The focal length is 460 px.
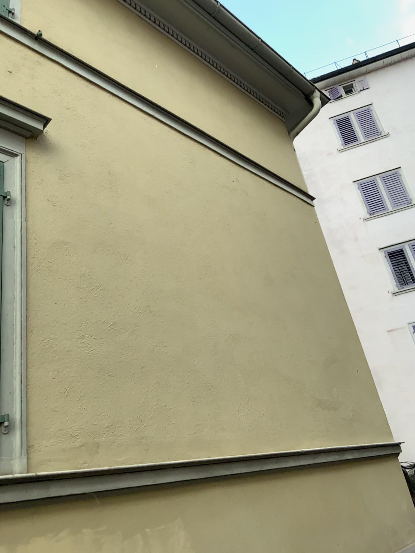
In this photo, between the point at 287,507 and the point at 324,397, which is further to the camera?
the point at 324,397

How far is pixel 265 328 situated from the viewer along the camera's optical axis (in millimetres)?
3801

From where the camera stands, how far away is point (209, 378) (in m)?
3.09

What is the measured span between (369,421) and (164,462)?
265 centimetres

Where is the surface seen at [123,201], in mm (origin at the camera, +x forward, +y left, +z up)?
(3232, 595, 519)

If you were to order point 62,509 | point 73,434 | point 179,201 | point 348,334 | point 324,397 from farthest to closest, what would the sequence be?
point 348,334 > point 324,397 > point 179,201 > point 73,434 > point 62,509

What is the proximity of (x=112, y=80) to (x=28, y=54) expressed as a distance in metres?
0.77

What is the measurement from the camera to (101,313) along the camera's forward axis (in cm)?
267

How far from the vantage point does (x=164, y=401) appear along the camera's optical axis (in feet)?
8.93

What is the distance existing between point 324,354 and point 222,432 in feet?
5.52

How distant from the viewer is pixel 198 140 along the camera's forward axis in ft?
14.5

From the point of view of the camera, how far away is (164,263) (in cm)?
326

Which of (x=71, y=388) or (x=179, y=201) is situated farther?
(x=179, y=201)

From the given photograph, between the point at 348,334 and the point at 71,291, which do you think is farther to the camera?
the point at 348,334

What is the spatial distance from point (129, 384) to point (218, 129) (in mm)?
3182

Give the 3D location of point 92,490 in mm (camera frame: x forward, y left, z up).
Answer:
(2135, 533, -995)

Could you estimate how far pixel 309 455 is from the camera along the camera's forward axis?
3389 mm

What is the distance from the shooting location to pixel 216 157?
4516 millimetres

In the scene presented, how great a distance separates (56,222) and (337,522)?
2.86 metres

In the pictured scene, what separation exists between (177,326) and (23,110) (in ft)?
5.39

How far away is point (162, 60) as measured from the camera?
4629mm

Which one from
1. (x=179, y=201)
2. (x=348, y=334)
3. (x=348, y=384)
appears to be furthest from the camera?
(x=348, y=334)

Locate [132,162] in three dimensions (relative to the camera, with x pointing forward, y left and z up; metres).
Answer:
(3.50, 0.58, 0.86)
